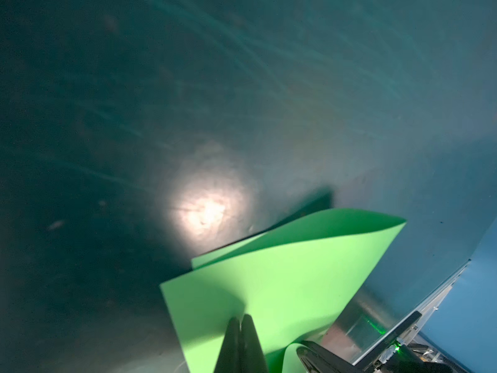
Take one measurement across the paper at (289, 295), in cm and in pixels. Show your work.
Real size ≈ 9.9 cm
Edges: (178, 338), (377, 262)
Size in the image = √((377 − 178)² + (338 − 262)²) = 213 px
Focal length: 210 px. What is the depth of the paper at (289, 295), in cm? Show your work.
Distance = focal length × real size / size in the image = 210 × 9.9 / 213 = 9.8 cm
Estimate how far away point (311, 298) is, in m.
0.114
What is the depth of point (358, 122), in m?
0.076
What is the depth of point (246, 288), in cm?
8.5
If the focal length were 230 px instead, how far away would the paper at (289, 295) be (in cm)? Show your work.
Distance = focal length × real size / size in the image = 230 × 9.9 / 213 = 10.7 cm
